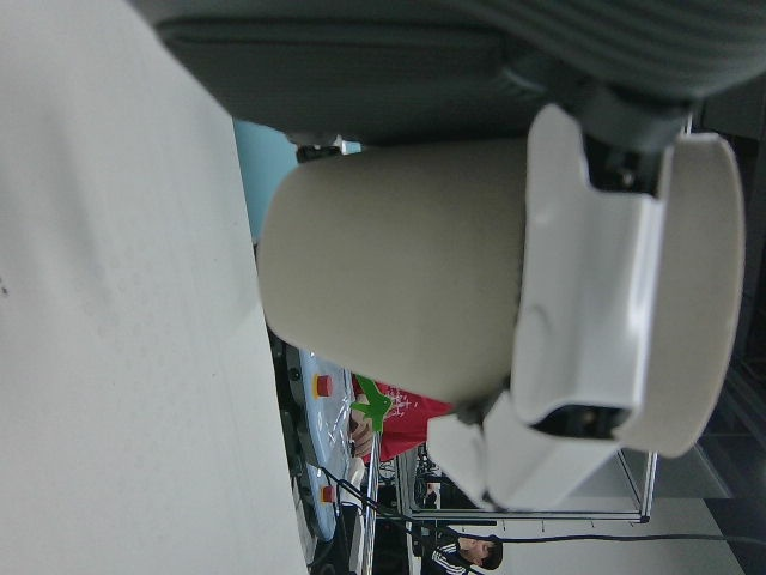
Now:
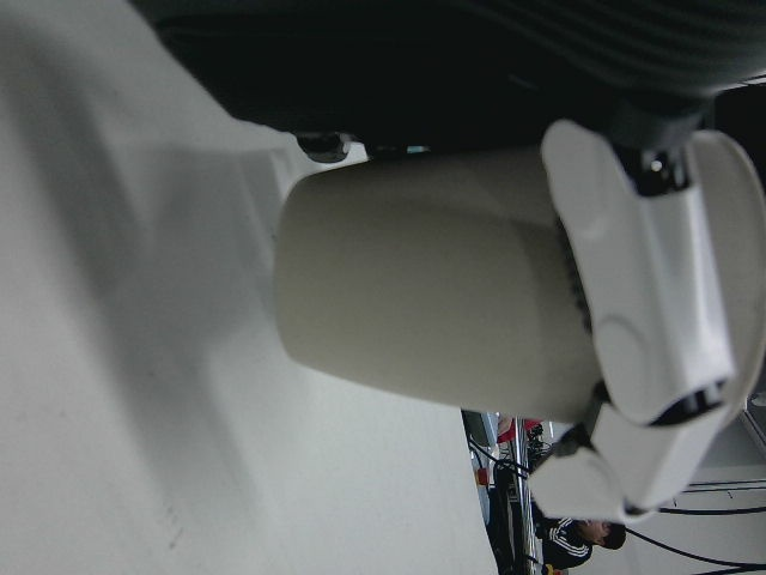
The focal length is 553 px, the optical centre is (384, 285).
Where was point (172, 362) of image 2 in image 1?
out of view
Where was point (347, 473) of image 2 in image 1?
[74, 490]
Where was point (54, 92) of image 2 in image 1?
out of view
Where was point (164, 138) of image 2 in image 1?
out of view
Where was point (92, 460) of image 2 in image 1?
out of view
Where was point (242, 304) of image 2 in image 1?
out of view
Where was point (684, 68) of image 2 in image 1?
on the gripper
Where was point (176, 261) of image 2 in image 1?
out of view
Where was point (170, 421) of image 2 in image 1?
out of view
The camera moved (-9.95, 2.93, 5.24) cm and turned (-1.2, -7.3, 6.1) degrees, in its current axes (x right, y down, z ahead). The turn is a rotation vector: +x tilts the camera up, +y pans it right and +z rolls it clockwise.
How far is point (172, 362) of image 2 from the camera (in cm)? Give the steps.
In image 1: out of view, so can't triangulate
Depth by eye ≈ 15.8 cm
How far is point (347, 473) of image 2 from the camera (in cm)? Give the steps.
In image 1: (74, 490)
Lens distortion: small
Corrected for the turn = (74, 490) rotated by (1.2, 7.3, -6.1) degrees = (184, 492)
Disparity in x = 184 - 347 = -163 px
Pixels from centre = 184 - 384 = -200 px
Depth = (focal length · move right - pixels from centre · move ahead) / disparity = (553 · (-9.95) - (-200) · 5.24) / (-163) = (-5502.35 - (-1048)) / (-163) = -4454.35 / (-163) = 27.3 cm
